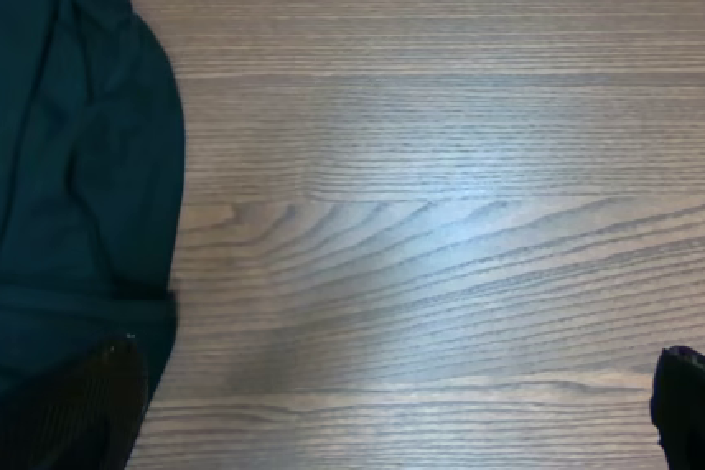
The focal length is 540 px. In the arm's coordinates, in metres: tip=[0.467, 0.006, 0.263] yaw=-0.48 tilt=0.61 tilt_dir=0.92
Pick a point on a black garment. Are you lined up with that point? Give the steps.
Black garment: at (28, 124)
Spot straight below the gripper: (352, 283)
Gap right in the picture ≈ -0.196 m
Gap up in the picture ≈ 0.093 m
Picture right, in the arm's axes = (cos(yaw), sin(yaw)) = (cos(-0.48), sin(-0.48)) = (0.887, -0.462)
Picture up, in the arm's axes = (-sin(yaw), cos(yaw)) = (0.462, 0.887)
Move = gap right * picture right + gap up * picture up = -0.196 * (0.887, -0.462) + 0.093 * (0.462, 0.887) = (-0.131, 0.173) m
Target = tip + move = (0.467, 0.006) + (-0.131, 0.173) = (0.336, 0.179) m
Length of the move = sqrt((-0.131)^2 + 0.173^2) = 0.217 m
Lined up (within 0.02 m)? 0.217 >= 0.02, so no
